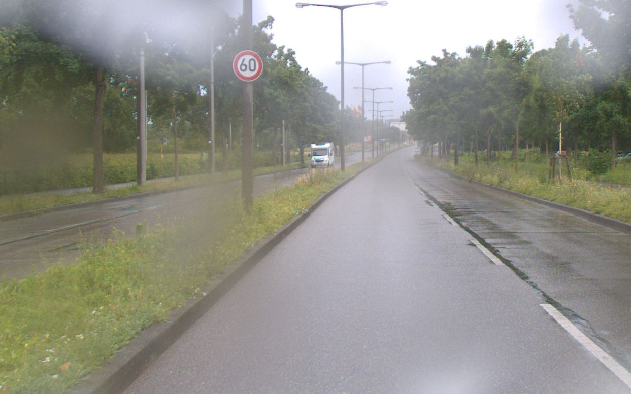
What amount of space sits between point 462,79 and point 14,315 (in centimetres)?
4598

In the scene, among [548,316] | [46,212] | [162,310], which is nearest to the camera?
[162,310]

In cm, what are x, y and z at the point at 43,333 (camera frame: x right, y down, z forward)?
(-196, 94, 618)

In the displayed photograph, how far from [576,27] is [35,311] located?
1273 cm

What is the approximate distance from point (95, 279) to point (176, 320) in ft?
4.57

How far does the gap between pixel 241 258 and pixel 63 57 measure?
69.1 feet

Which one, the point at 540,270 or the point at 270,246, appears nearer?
the point at 540,270

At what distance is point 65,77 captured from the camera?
31.7 metres

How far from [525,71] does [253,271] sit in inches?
1190

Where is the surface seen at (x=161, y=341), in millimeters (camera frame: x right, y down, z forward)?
(-1127, 1008, 6220)

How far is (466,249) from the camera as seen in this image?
1267cm

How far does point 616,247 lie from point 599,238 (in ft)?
1.40

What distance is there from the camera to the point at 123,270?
873cm

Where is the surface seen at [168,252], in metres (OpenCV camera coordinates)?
(-1.84, 0.66, 10.52)

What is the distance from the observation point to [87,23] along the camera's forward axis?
94.2 ft

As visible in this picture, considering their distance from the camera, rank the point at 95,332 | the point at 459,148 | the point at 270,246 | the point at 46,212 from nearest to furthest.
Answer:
the point at 95,332
the point at 270,246
the point at 46,212
the point at 459,148

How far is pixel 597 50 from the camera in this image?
16.1 meters

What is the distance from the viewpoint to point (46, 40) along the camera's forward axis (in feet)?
105

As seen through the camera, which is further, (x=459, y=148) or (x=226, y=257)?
(x=459, y=148)

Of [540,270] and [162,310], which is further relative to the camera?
[540,270]

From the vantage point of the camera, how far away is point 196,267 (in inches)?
351

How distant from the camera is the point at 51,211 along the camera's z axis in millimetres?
26065

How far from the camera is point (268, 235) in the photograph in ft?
43.2
